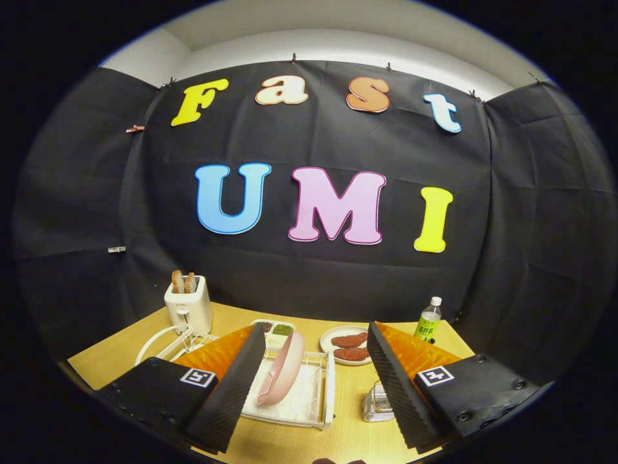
> In this picture, how far from the camera is the green label located at (425, 325)?
A) 467 millimetres B) 301 millimetres
A
> distance from the green label located at (425, 325) to the surface at (281, 125)?
A) 1725 millimetres B) 956 millimetres
B
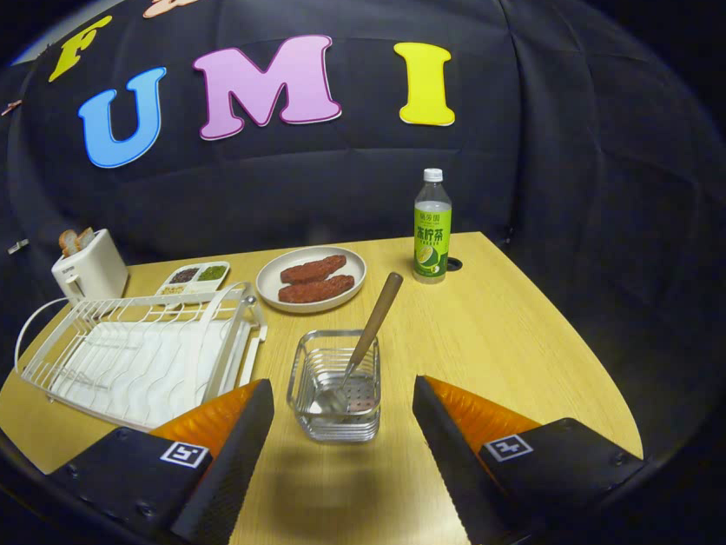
> In this picture, how far from the camera is the pale plate located at (312, 280)?
A) 902 millimetres B) 501 millimetres
B
> distance from the wooden table located at (502, 355) to the pale plate located at (312, 280)?
A) 229 millimetres B) 342 millimetres C) 763 millimetres D) 511 millimetres
B
